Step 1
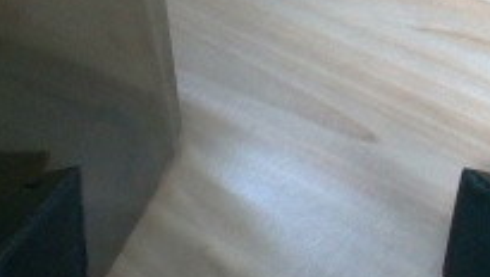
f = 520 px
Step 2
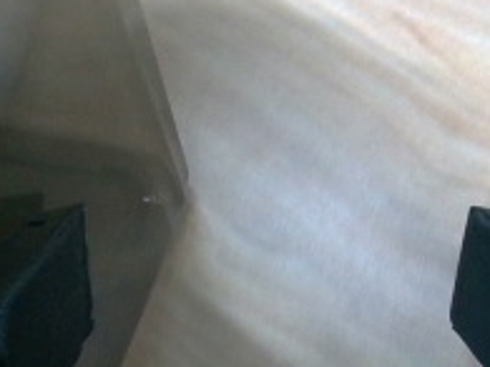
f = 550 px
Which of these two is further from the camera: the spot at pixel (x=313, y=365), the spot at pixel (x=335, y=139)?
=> the spot at pixel (x=335, y=139)
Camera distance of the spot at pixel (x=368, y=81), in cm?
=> 19 cm
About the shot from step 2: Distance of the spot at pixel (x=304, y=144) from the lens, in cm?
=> 18 cm
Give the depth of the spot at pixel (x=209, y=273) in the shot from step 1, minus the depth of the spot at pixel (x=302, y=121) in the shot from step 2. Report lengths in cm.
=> -4 cm
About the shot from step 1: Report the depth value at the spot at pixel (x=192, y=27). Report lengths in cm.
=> 19 cm
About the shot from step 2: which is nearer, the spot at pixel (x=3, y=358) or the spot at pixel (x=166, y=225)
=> the spot at pixel (x=3, y=358)
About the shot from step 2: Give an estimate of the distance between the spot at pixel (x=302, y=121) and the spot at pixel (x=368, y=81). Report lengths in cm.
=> 3 cm
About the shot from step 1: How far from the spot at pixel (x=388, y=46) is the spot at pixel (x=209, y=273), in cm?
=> 10 cm
